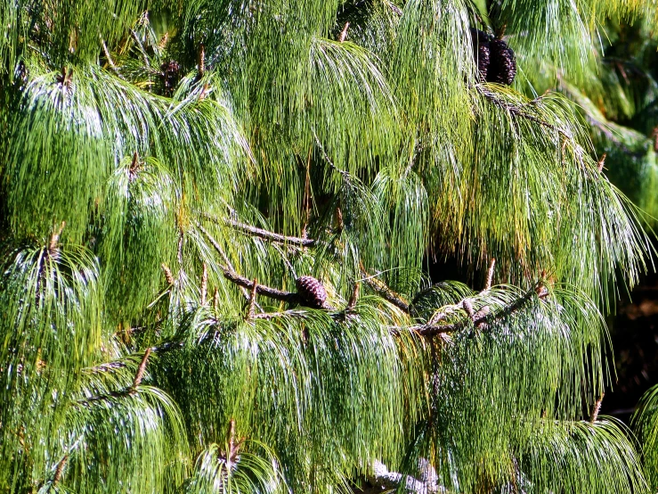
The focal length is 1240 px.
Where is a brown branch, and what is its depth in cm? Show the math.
Position in the image: (480, 316)
Opposite edges: (410, 330), (548, 292)
Size in pixels = sqrt((548 - 410)^2 + (330 - 292)^2) = 143 px
Actual size ≈ 24.5 cm
Depth = focal length * actual size / size in pixels = 1240 * 24.5 / 143 = 212.4 cm
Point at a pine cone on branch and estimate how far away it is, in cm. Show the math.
Position in the image: (481, 52)
Opposite edges: (478, 29), (484, 80)
Size in pixels = sqrt((484 - 478)^2 + (80 - 29)^2) = 51 px
Actual size ≈ 10.1 cm
Depth = focal length * actual size / size in pixels = 1240 * 10.1 / 51 = 245.6 cm
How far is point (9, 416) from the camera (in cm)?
177.0
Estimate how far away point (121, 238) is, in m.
1.851
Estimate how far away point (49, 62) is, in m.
1.889
